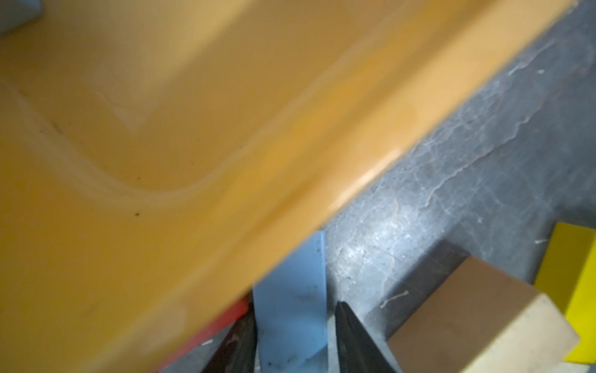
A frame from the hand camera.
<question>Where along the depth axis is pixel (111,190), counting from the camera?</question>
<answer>about 7.8 centimeters</answer>
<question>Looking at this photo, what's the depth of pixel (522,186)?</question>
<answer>about 9.9 centimeters</answer>
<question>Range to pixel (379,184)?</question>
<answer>about 9.3 centimeters</answer>
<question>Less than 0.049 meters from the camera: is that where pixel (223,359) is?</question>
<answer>no</answer>
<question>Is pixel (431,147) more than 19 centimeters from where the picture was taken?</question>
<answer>no</answer>
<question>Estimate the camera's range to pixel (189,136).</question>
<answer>about 7.8 centimeters</answer>
